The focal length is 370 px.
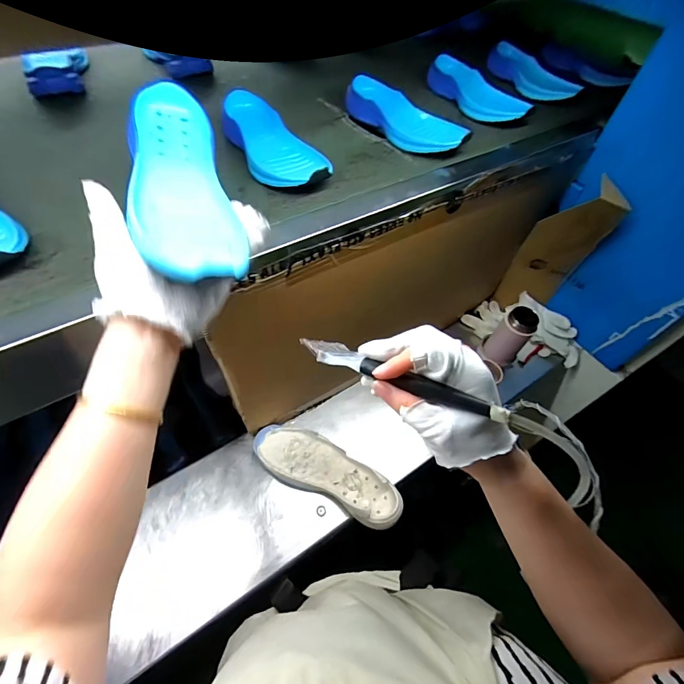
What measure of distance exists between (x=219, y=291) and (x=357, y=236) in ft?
0.672

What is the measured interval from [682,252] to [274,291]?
737 mm

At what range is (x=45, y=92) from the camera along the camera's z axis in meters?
0.575

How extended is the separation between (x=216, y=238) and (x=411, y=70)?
855mm

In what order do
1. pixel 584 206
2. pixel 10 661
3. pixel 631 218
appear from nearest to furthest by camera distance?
pixel 10 661
pixel 584 206
pixel 631 218

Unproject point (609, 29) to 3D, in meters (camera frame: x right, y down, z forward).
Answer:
(0.489, -0.571, 0.673)

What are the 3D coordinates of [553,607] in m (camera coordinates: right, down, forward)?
(0.168, 0.212, 0.294)

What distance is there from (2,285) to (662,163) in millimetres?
1021

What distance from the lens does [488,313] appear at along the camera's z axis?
0.942 m

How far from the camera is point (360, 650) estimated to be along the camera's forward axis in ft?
0.820

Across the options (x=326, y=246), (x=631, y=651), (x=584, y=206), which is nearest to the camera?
(x=631, y=651)

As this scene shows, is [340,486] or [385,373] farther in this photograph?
[340,486]

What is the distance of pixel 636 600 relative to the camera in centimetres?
26.9

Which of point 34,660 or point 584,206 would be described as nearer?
point 34,660

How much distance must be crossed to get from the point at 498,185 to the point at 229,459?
66.8 centimetres

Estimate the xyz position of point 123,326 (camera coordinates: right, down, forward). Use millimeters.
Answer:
(-167, -12, 281)

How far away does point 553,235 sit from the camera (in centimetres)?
73.9

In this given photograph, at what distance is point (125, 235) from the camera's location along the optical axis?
0.295 metres

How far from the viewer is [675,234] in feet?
2.217

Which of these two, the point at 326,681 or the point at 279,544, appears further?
the point at 279,544

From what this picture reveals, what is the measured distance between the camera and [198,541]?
2.014 feet

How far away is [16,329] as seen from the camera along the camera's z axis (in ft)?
1.061
